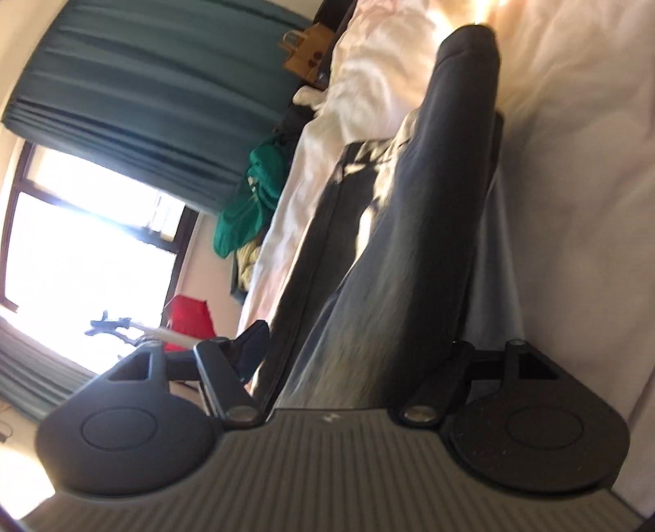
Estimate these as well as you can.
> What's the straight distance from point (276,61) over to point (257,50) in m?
0.14
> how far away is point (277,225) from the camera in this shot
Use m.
0.45
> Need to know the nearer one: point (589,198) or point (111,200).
point (589,198)
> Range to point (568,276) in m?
0.09
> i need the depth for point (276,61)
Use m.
1.45
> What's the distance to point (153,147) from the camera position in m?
1.29
